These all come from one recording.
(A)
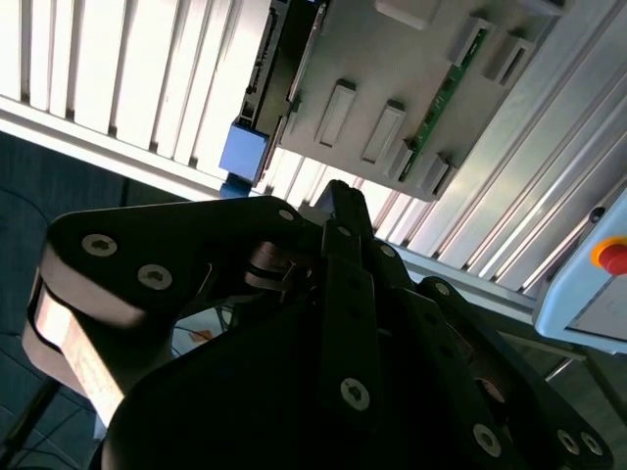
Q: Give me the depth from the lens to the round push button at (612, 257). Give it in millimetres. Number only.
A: 361
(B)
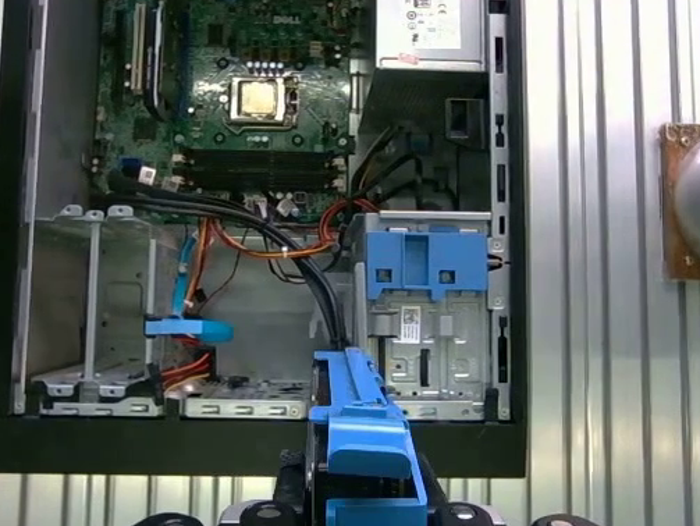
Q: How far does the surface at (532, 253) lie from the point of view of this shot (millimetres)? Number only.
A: 556
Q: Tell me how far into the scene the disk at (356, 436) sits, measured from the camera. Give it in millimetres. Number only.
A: 124
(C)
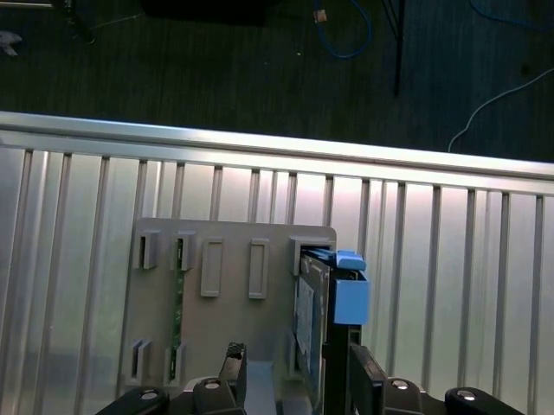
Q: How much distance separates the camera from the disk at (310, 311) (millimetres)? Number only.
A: 256
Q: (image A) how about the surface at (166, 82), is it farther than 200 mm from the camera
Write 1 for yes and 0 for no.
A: 1
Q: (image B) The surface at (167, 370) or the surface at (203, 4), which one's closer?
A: surface at (167, 370)
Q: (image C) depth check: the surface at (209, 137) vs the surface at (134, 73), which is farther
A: surface at (134, 73)
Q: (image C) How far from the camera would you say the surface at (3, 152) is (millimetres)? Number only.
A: 350
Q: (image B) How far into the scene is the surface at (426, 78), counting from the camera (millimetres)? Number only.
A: 408
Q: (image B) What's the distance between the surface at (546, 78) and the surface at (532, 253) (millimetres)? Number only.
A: 182
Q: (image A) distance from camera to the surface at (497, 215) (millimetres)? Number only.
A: 404
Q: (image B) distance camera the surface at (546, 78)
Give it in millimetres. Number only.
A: 571
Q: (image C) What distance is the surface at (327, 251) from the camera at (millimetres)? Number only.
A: 302
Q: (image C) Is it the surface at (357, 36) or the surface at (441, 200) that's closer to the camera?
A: surface at (441, 200)
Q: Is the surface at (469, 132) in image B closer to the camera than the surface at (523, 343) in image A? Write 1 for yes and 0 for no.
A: 1
